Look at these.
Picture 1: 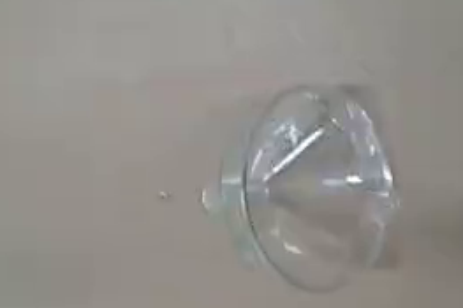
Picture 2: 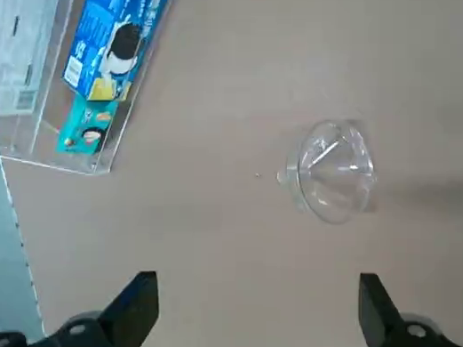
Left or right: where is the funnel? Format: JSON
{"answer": "right"}
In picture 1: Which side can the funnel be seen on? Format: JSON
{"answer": "right"}
